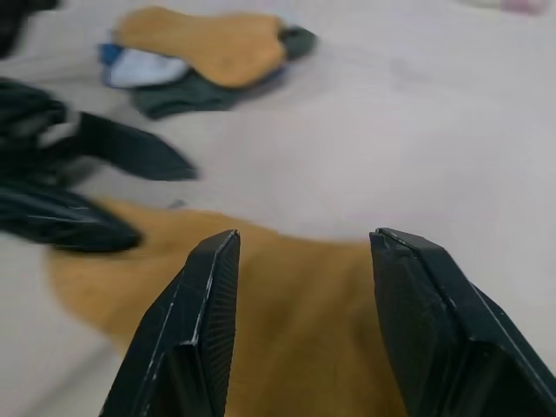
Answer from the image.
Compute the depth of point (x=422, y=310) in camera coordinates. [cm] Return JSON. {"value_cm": 6.5}
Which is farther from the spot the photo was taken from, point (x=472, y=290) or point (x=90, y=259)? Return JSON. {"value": "point (x=90, y=259)"}
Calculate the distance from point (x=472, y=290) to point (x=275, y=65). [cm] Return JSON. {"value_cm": 21.5}
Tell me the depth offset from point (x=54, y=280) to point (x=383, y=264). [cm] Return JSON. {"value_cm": -5.4}
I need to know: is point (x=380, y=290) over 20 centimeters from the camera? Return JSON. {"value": false}
